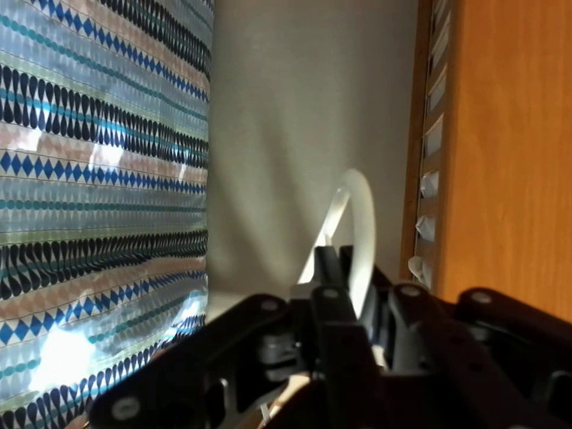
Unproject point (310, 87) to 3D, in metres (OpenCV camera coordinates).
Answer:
(0.086, -0.458, 1.588)

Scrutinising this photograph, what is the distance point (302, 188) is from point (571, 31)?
123.3 centimetres

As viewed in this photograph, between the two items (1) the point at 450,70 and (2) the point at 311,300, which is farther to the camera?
(1) the point at 450,70

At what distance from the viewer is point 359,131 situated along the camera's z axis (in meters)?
1.542

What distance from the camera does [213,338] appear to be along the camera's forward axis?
0.105m

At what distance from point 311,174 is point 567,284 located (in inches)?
48.47

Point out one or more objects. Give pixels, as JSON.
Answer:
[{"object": "hanger", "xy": [364, 238]}]

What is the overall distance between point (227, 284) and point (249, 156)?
1.644 ft

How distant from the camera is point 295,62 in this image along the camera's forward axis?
1.597 meters

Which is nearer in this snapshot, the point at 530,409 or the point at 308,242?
the point at 530,409

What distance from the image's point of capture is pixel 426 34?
1357 mm

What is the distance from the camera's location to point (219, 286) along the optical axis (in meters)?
1.681

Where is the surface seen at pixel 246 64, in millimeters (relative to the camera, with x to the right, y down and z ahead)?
(-149, -561, 1630)

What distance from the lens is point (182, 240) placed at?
134.4cm

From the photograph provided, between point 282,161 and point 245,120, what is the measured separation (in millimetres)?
214

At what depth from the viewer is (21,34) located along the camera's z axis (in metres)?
0.740

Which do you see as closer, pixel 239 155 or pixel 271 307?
pixel 271 307

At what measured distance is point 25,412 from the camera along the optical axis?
0.779m
